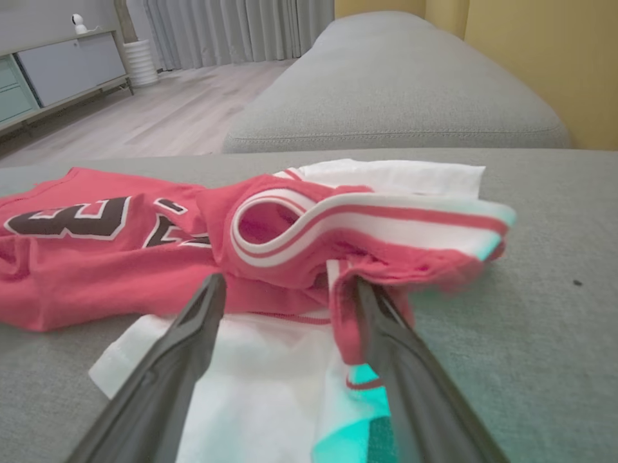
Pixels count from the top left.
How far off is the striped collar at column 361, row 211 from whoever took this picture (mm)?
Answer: 113 millimeters
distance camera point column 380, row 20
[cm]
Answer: 159.7 centimeters
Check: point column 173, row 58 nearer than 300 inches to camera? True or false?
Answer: True
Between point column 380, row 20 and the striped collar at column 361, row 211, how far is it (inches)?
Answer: 71.4 inches
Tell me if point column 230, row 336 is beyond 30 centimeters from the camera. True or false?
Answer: False
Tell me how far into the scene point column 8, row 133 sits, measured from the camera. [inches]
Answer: 66.7 inches
